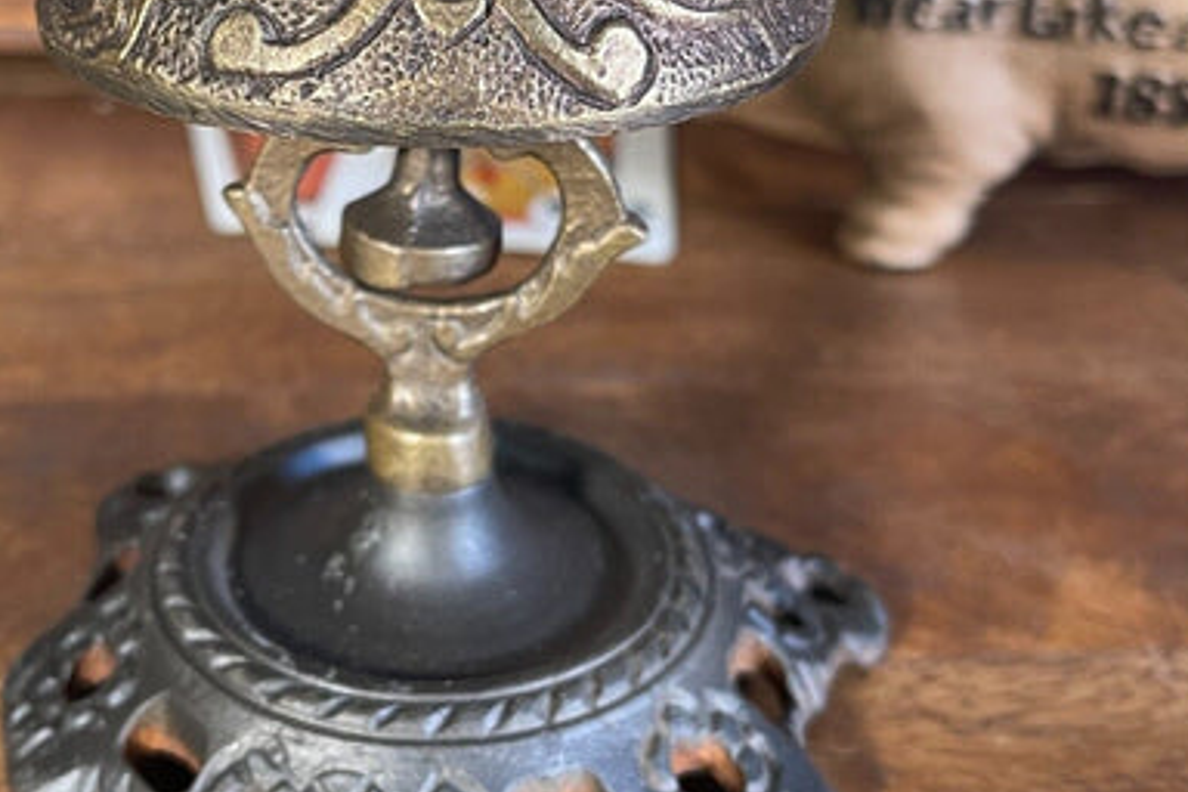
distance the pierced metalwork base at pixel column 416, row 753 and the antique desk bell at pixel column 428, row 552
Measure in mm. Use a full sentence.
The distance of the pierced metalwork base at pixel column 416, row 753 from the antique desk bell at pixel column 428, row 552 is about 28 millimeters.

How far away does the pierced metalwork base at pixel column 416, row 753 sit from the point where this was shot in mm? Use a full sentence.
The pierced metalwork base at pixel column 416, row 753 appears at a camera distance of 320 millimeters.

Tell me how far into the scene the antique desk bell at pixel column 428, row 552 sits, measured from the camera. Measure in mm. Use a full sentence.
Along the camera's viewing axis, the antique desk bell at pixel column 428, row 552 is 340 millimeters out.

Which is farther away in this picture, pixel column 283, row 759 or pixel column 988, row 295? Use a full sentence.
Of pixel column 283, row 759 and pixel column 988, row 295, the one farther from the camera is pixel column 988, row 295.

